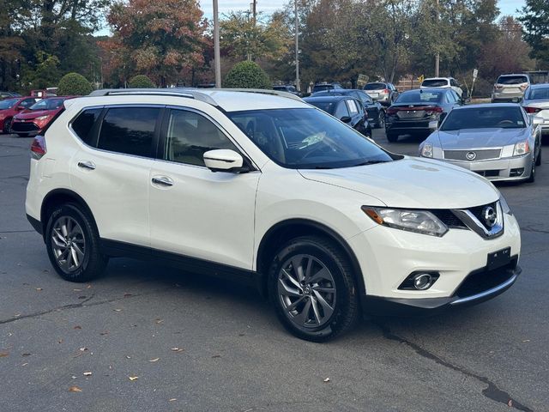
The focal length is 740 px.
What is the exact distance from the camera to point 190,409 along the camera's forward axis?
431cm

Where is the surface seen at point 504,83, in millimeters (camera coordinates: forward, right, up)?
(40875, 12733, 6758)

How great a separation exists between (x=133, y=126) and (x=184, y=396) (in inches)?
118

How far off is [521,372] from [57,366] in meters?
3.09

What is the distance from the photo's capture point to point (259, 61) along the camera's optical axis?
64.2 meters

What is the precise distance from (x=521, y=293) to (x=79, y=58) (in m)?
52.2

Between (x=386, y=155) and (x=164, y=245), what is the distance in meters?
2.07

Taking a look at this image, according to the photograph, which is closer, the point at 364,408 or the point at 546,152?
the point at 364,408

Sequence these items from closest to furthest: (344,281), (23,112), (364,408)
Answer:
(364,408), (344,281), (23,112)

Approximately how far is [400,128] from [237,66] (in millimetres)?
14390

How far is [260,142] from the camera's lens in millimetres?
5914

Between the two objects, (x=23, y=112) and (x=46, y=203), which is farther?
(x=23, y=112)

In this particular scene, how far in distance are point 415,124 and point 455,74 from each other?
1949 inches

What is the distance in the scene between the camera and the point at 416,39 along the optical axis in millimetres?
45781

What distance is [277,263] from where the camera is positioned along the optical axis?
18.0ft

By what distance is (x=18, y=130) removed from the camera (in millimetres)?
28719

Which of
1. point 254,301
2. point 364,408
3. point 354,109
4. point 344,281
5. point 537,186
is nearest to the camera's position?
point 364,408

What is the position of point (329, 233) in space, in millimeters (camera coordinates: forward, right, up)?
(5156, 386, -194)

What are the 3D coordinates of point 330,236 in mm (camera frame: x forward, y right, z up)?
(5168, 393, -213)

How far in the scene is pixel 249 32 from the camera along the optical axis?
5244 cm

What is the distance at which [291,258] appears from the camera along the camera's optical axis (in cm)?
541

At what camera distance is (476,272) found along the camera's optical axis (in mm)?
5105

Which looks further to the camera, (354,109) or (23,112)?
(23,112)
